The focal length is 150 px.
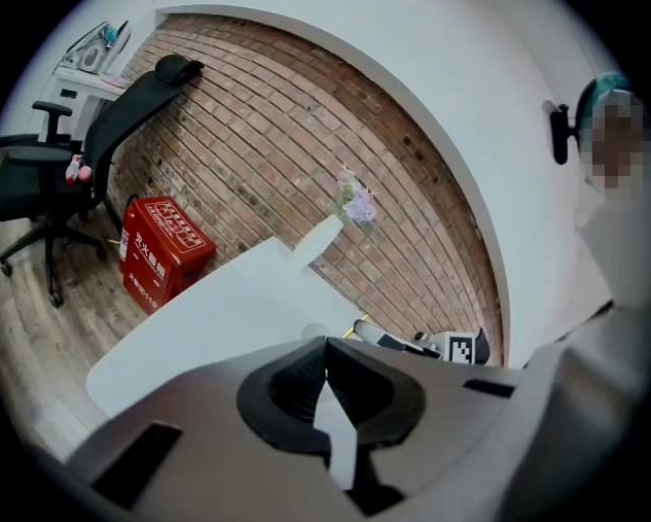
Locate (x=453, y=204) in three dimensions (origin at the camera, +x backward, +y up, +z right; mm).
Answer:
(-554, 253, 566)

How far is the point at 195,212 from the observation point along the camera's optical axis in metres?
0.559

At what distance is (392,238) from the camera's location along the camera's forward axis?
60.6cm

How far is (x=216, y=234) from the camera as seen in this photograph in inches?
23.28

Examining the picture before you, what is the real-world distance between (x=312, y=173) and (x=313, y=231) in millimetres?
238

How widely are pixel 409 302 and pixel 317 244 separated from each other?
56.9cm

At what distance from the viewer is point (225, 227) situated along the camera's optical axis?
0.583 m

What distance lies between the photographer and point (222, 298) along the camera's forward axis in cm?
22.9

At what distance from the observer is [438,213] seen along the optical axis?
22.44 inches

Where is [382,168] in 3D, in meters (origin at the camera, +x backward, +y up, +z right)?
(-0.517, 0.350, 0.213)

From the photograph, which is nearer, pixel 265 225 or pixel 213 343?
pixel 213 343

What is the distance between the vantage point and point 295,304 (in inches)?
15.07

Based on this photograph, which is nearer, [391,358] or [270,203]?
[391,358]

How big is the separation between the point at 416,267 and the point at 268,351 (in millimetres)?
724

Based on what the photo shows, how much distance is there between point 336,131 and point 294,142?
0.526 feet

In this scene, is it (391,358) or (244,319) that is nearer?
(391,358)

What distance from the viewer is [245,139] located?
0.473 m

